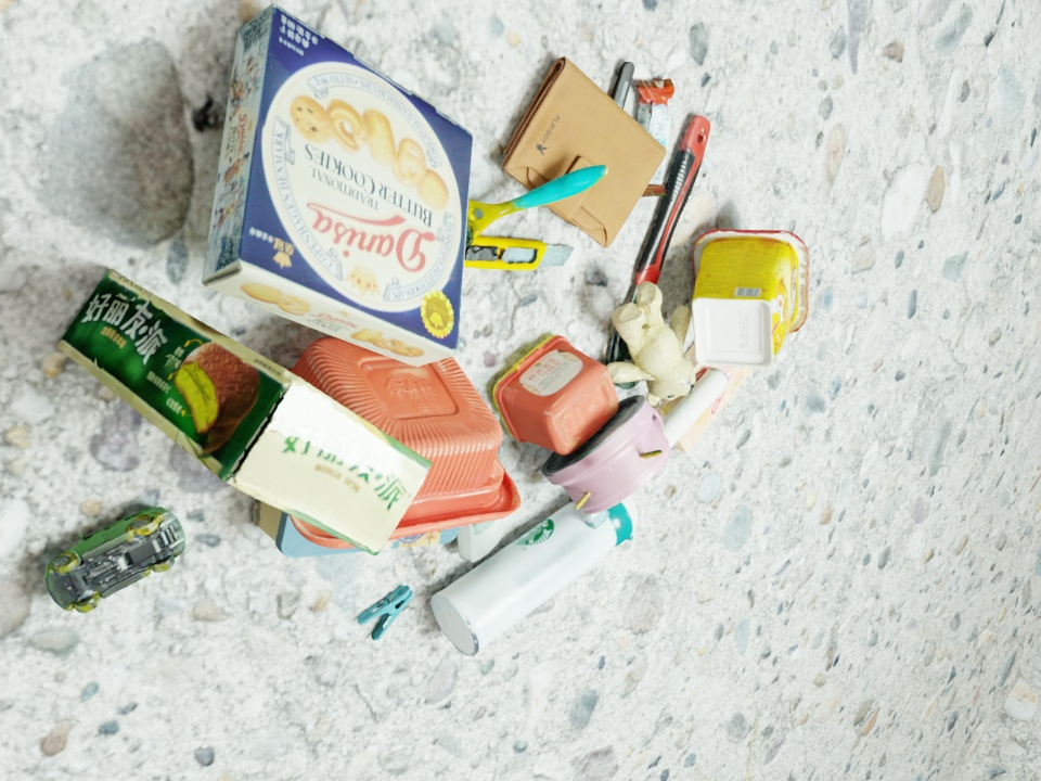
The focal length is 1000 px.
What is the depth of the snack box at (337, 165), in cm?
65.8
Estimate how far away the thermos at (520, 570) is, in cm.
96.4
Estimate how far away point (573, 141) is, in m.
0.821
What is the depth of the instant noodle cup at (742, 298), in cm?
97.5
